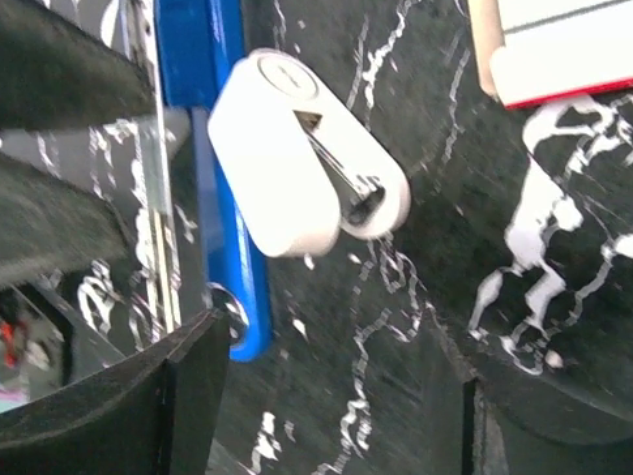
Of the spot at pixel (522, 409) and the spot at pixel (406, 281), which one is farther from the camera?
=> the spot at pixel (406, 281)
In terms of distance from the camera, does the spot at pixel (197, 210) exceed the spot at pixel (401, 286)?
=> yes
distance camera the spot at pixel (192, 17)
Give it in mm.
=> 191 millimetres
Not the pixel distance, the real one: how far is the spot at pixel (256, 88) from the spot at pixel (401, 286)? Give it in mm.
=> 77 millimetres
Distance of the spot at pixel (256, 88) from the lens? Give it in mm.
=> 164 millimetres
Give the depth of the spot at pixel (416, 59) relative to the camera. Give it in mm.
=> 162 millimetres
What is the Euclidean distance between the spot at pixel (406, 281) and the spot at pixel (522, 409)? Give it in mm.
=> 108 millimetres
